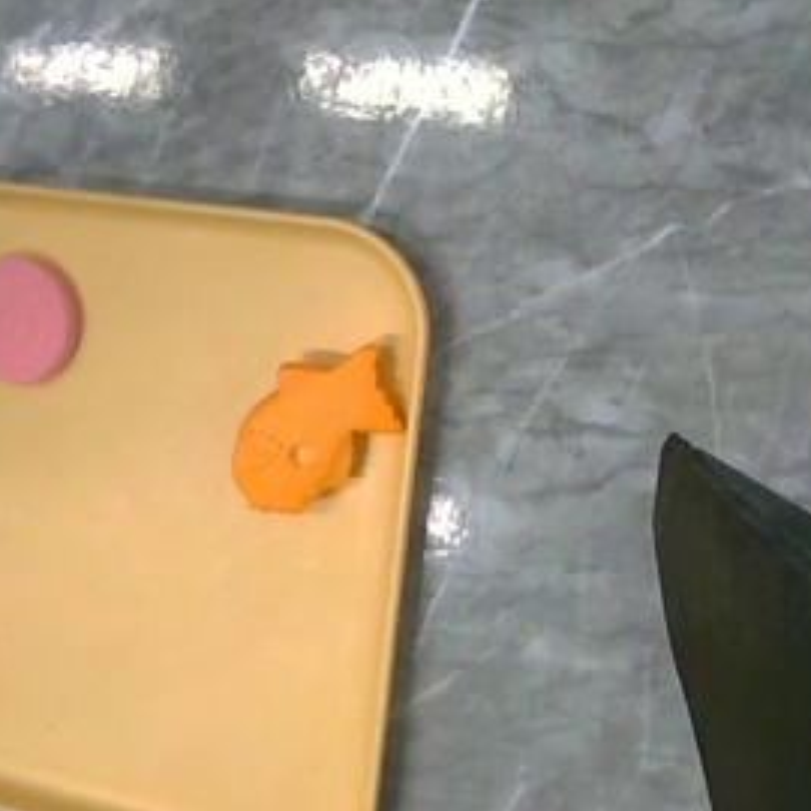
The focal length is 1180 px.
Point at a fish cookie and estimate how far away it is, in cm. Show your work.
Position in the image: (313, 431)
Edge pixels: (235, 482), (379, 374)
Apparent size = √((379 − 235)² + (482 − 374)²) = 180 px
True size ≈ 5.7 cm
Distance from the camera = focal length × true size ÷ apparent size = 1180 × 5.7 ÷ 180 = 37.4 cm
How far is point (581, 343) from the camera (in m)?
0.353
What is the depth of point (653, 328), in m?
0.347
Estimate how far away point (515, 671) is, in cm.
36.8
